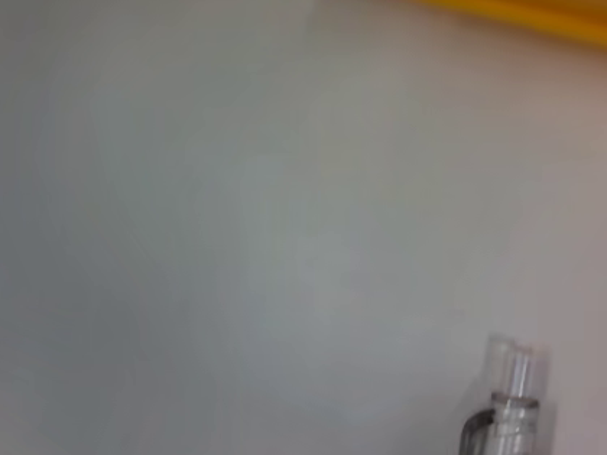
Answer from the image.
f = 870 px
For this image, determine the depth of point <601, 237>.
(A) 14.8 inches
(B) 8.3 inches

B

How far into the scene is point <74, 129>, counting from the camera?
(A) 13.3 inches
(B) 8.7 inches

B

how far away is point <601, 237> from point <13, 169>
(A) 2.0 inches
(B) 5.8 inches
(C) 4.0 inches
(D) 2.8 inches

B

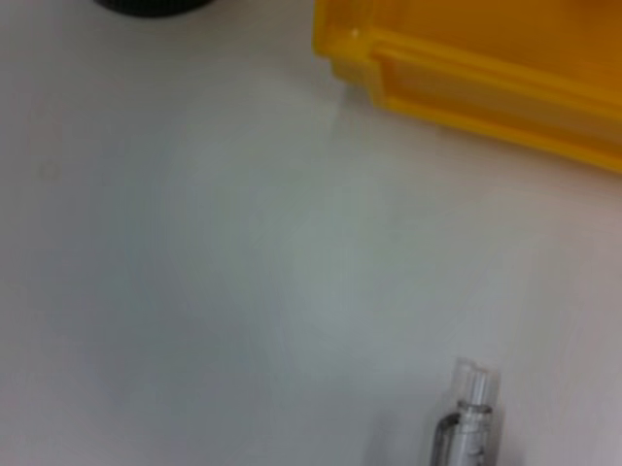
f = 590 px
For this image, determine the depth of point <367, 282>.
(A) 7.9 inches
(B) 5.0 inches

A

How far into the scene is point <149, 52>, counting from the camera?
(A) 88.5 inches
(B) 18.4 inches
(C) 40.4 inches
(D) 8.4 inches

D

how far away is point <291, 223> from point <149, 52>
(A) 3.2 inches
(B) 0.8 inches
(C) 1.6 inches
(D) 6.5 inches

A

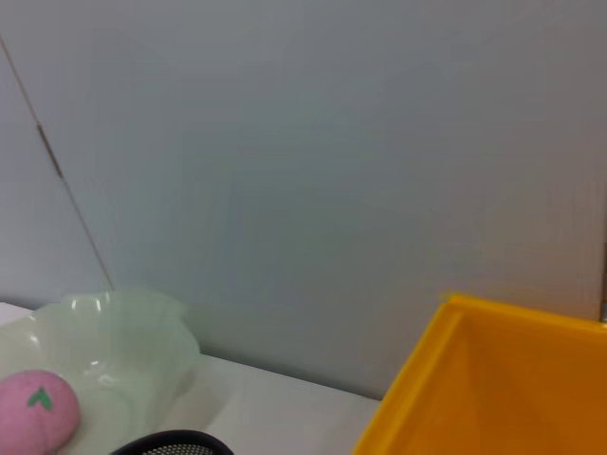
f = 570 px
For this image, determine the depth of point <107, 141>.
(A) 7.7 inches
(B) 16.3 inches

B

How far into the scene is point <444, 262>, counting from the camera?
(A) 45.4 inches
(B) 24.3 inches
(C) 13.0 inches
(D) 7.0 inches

C

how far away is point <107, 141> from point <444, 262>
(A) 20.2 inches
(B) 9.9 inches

B

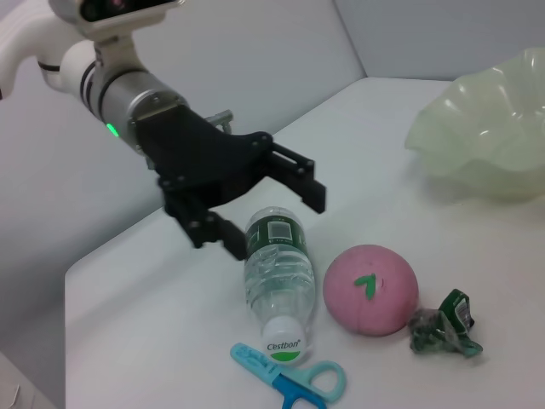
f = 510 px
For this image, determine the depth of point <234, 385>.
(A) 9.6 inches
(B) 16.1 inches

B

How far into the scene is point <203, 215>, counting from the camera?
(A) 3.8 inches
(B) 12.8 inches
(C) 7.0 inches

B

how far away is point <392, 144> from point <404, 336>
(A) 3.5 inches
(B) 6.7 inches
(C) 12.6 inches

C

